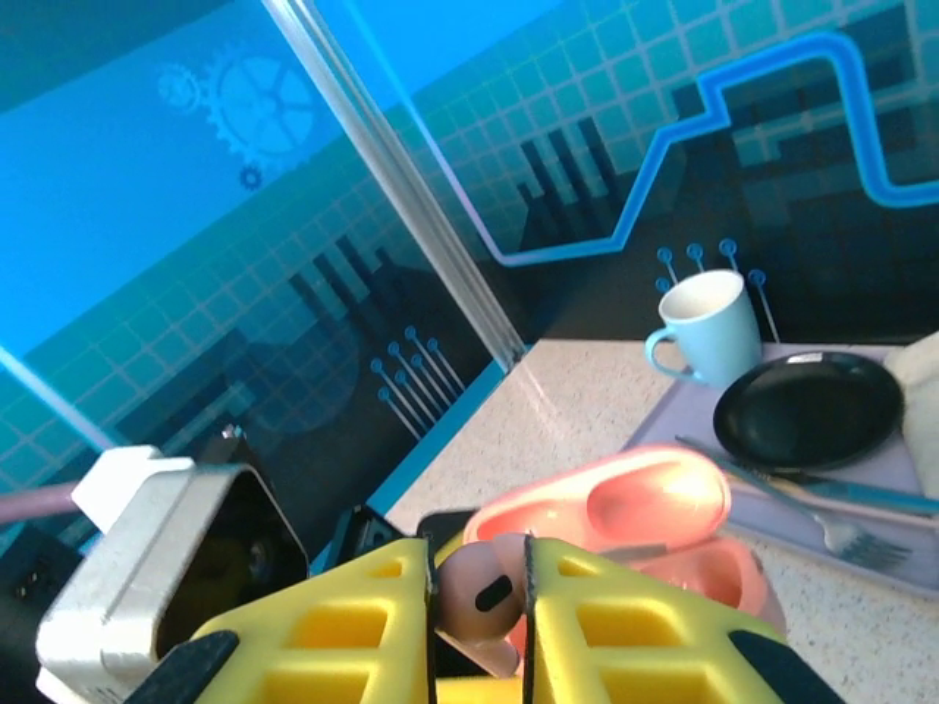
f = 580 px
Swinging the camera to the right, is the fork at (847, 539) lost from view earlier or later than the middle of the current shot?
later
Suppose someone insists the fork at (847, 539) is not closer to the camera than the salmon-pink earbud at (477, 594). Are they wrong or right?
right
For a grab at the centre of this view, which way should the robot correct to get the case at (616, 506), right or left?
right
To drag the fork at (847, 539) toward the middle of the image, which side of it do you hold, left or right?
left
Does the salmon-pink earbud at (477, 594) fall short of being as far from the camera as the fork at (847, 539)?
yes
